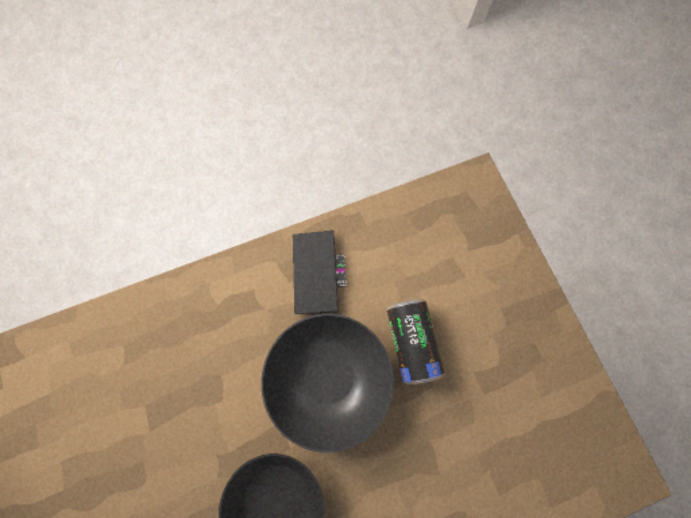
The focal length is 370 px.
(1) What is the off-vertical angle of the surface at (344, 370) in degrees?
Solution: 90
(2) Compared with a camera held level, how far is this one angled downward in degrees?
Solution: 76
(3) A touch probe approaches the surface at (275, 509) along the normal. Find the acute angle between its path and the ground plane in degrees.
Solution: 90
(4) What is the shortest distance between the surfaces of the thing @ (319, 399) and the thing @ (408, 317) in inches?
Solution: 0.9
